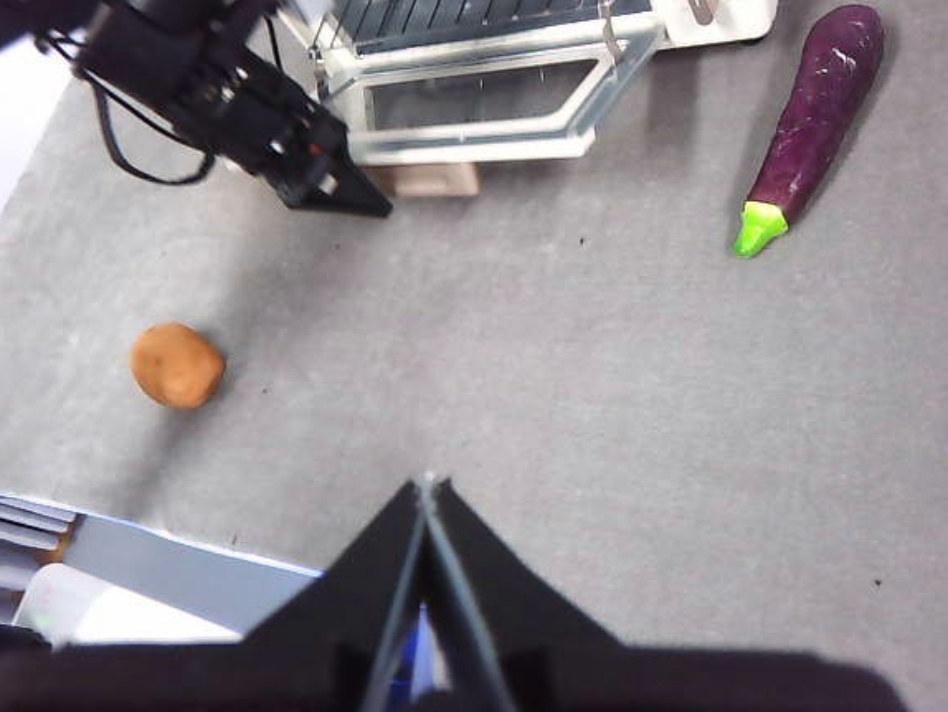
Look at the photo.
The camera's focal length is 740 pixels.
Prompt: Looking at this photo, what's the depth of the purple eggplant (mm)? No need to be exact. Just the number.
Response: 434

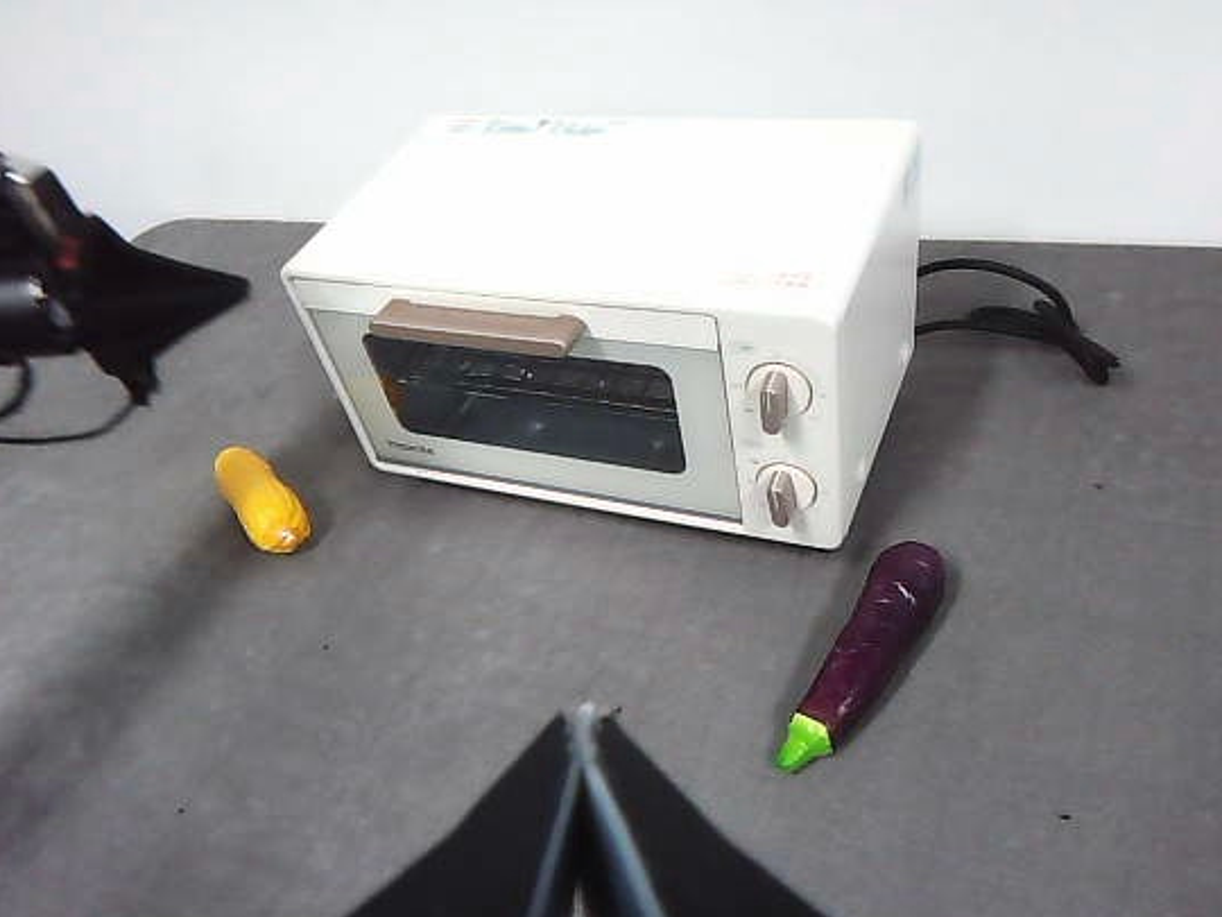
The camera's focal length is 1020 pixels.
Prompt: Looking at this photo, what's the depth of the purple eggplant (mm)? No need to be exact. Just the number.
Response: 591

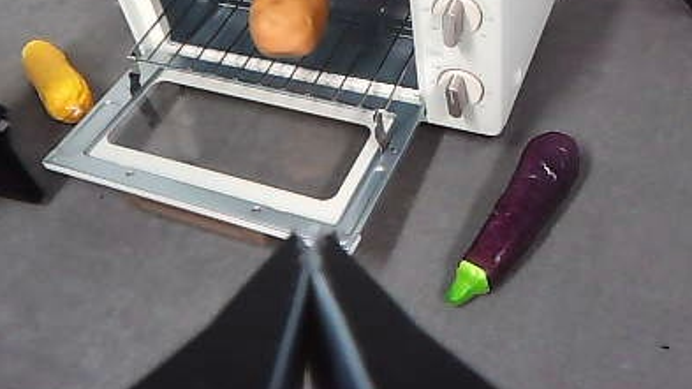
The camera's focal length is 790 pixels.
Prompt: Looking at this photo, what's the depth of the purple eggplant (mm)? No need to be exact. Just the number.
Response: 603

